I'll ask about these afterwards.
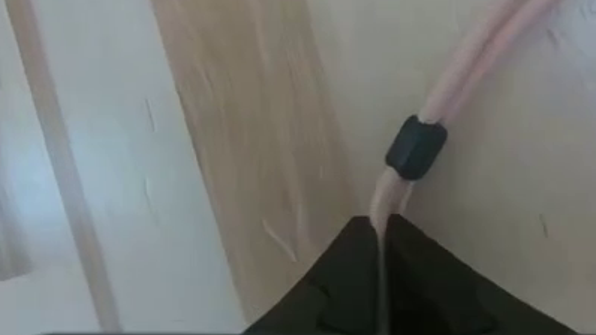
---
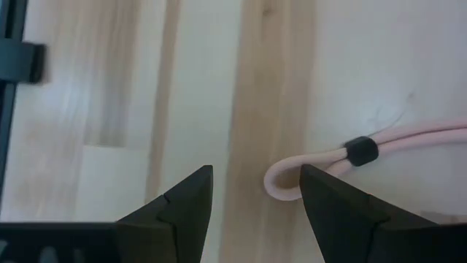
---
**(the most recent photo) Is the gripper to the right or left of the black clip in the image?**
right

